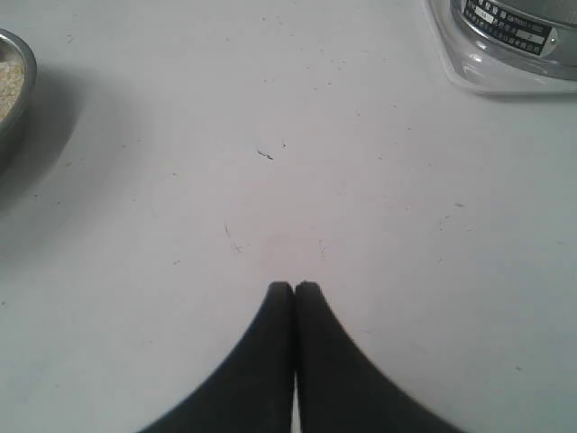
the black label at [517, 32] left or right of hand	Right.
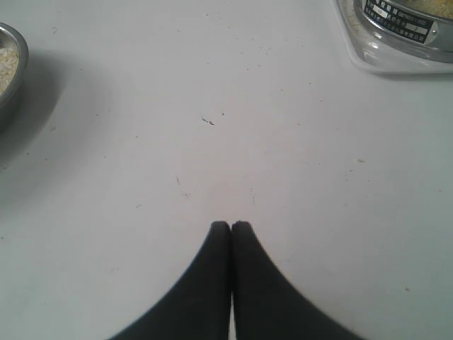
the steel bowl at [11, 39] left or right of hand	Left.
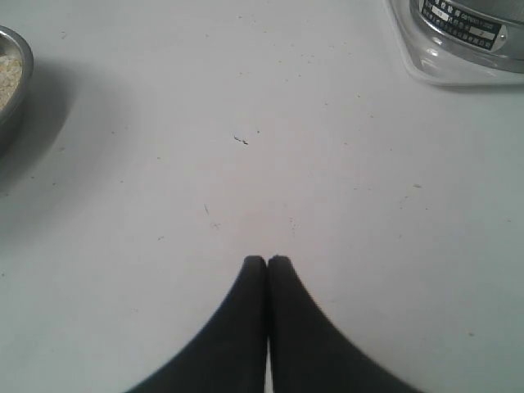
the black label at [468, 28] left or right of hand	Right.
